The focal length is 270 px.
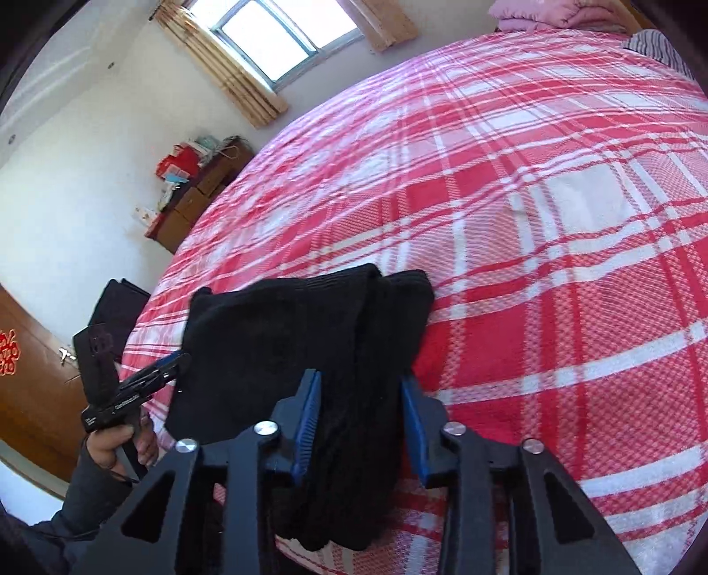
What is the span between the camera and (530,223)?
4.33 inches

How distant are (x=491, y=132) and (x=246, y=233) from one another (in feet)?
1.22

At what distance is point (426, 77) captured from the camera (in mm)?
447

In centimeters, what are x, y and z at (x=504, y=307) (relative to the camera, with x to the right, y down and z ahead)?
(6.5, 0.1, 10.6)

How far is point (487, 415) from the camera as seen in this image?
8.8 cm

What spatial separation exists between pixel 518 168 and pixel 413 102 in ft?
1.09

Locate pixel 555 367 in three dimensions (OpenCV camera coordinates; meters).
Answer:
(0.071, 0.022, 0.076)

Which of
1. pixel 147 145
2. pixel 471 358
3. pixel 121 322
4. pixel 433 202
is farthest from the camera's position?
pixel 147 145

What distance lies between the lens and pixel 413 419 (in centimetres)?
8.4

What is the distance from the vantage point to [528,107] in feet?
0.59

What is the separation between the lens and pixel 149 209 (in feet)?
5.72

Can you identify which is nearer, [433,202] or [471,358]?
[471,358]

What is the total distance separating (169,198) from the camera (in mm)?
1743

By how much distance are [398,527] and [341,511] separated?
0.083 feet

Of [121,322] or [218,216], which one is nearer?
[218,216]

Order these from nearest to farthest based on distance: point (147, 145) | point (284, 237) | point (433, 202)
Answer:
1. point (433, 202)
2. point (284, 237)
3. point (147, 145)

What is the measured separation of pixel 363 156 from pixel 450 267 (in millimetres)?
248

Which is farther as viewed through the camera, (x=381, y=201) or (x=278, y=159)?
(x=278, y=159)

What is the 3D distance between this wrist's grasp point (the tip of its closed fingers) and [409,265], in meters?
0.07

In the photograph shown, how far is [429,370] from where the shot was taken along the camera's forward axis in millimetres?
119

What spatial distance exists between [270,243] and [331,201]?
97mm

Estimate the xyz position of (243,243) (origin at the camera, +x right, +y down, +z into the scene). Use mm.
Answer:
(-173, -95, 388)

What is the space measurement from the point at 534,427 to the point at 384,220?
0.17 metres

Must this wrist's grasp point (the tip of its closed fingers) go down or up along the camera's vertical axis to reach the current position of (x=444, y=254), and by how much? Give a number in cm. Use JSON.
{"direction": "up", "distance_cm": 6.4}

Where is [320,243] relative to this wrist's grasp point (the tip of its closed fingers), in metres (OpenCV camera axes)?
(-0.032, -0.091, 0.107)

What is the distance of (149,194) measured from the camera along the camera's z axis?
6.112ft

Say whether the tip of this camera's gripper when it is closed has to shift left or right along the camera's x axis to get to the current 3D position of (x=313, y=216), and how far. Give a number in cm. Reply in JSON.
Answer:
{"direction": "left", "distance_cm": 4.8}
